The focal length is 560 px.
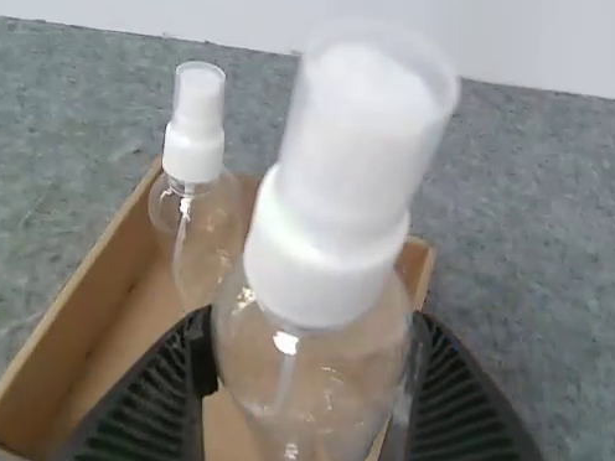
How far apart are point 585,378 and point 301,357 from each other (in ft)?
0.992

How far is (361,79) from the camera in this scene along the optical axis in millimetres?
69

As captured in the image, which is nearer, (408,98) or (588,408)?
(408,98)

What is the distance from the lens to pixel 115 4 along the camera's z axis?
524mm

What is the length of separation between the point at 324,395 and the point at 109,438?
0.141ft

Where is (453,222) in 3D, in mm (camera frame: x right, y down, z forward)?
(108, -6, 410)

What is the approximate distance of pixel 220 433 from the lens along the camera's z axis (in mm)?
310

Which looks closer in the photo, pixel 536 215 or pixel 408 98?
pixel 408 98

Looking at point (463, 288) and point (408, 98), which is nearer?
point (408, 98)

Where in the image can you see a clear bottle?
(314, 350)

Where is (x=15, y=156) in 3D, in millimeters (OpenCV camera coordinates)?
(-220, -56, 433)

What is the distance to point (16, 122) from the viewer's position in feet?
1.488

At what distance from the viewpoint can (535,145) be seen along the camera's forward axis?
462 mm

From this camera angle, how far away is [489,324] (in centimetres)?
36.7

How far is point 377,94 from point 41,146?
0.432 meters

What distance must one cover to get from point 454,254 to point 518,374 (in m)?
0.091

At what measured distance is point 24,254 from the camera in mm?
380

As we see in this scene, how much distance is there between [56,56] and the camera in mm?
500
